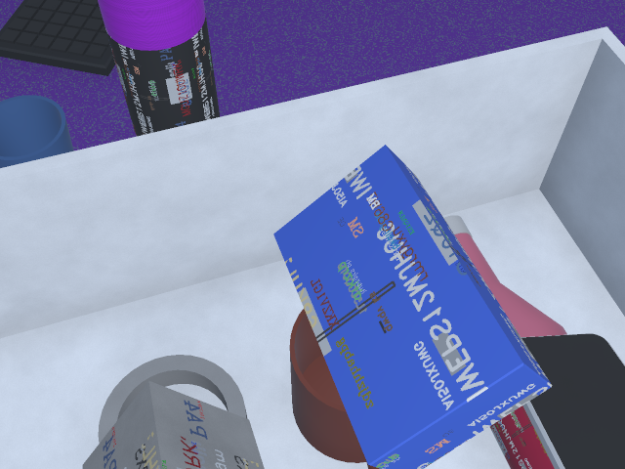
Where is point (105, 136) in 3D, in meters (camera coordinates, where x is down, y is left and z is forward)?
(-0.093, 0.195, 0.674)

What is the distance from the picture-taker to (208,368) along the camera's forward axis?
0.51 m

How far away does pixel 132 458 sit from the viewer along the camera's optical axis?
0.38 meters

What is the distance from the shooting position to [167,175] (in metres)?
0.47

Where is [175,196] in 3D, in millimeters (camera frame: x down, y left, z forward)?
(-26, 93, 485)

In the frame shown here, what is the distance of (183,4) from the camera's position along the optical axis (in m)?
0.50

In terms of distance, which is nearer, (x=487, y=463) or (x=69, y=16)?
(x=487, y=463)

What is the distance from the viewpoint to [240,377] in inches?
20.88

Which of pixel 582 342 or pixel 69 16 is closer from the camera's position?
pixel 582 342

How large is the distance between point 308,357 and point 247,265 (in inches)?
4.01

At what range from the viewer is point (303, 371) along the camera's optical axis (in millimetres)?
526

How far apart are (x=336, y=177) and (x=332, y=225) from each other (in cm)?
9.9

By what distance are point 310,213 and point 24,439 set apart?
26.1cm

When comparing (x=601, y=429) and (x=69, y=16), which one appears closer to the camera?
(x=601, y=429)

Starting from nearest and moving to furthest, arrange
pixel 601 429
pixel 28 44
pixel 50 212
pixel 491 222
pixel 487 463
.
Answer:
pixel 601 429
pixel 50 212
pixel 487 463
pixel 491 222
pixel 28 44

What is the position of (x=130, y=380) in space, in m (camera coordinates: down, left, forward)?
(0.103, 0.128, 0.503)

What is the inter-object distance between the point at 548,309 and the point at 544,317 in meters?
0.09

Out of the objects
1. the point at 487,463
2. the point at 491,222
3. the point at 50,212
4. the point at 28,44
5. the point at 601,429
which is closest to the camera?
the point at 601,429

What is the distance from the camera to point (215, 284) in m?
0.58

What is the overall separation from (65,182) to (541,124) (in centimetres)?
35.6

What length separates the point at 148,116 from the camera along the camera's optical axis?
57.8cm

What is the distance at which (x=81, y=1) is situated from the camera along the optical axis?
0.77m

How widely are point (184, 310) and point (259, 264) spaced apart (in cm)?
7.1
